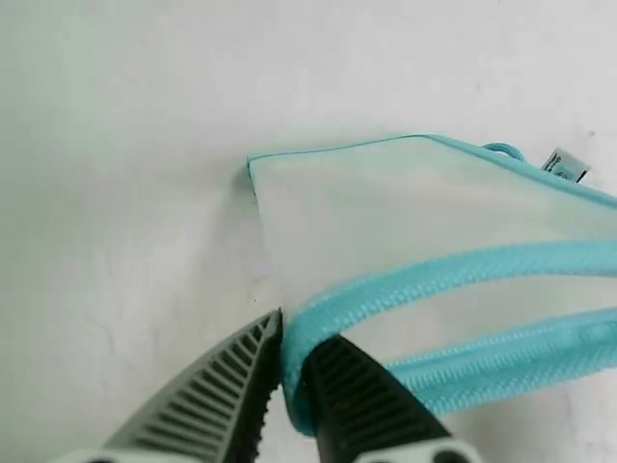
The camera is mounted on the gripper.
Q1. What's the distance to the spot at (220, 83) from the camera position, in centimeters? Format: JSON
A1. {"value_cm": 26.2}

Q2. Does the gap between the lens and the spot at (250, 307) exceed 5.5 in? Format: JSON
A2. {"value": true}

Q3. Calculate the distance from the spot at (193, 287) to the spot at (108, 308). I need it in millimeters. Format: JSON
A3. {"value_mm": 52}

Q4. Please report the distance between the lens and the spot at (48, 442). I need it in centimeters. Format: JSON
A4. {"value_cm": 27.3}

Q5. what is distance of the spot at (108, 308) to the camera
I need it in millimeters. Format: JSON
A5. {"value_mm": 269}

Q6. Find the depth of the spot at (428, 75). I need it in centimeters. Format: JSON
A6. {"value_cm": 26.9}

